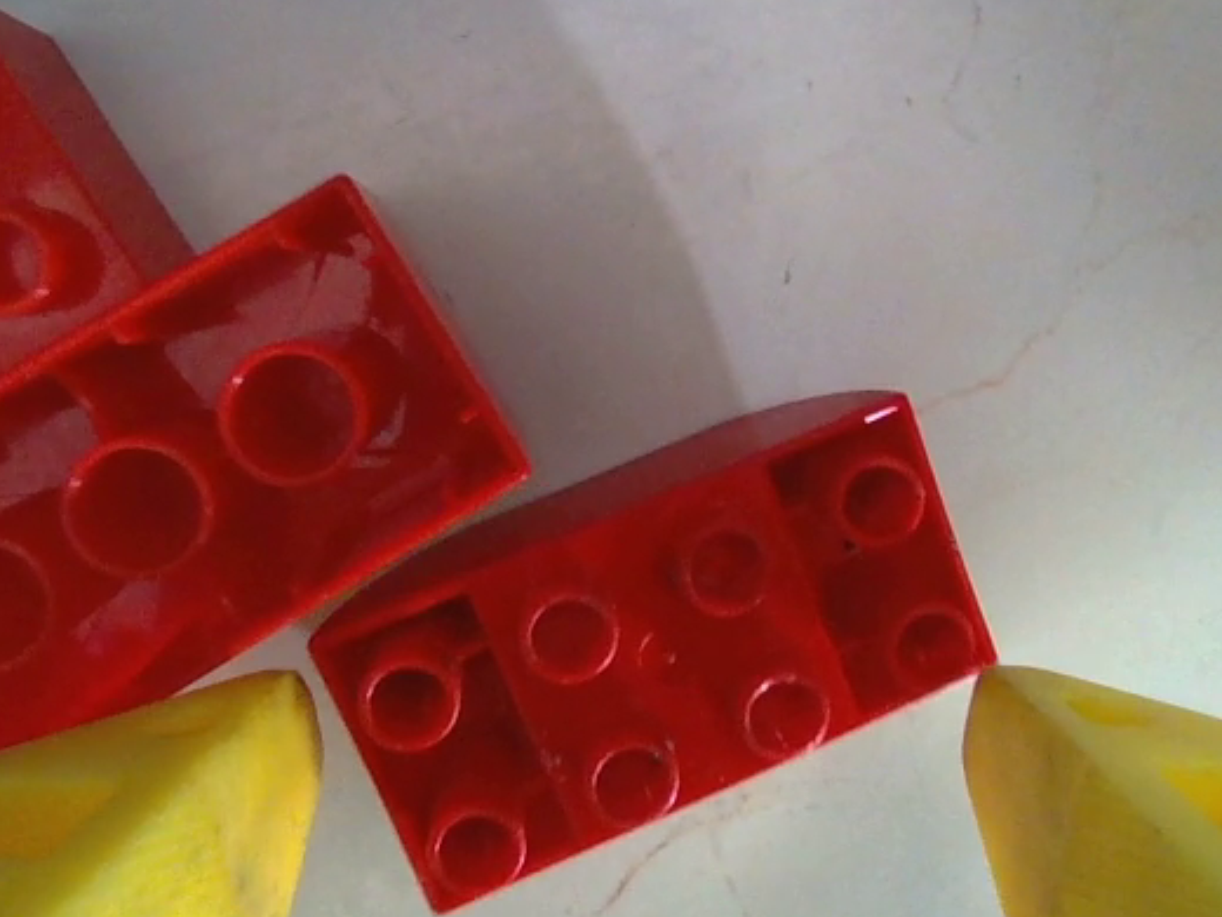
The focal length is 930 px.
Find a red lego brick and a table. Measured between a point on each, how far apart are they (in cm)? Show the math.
Red lego brick: pixel (661, 645), depth: about 8.9 cm
Table: pixel (931, 92), depth: about 10.8 cm
Gap in the image plane: about 6.7 cm
Depth gap = 10.8 - 8.9 = 1.9 cm
Total distance = sqrt(gap in the image plane^2 + depth gap^2) = sqrt(6.7^2 + 1.9^2) = 7.0 cm
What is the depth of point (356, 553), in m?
0.083
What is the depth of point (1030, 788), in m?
0.080
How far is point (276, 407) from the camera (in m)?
0.082
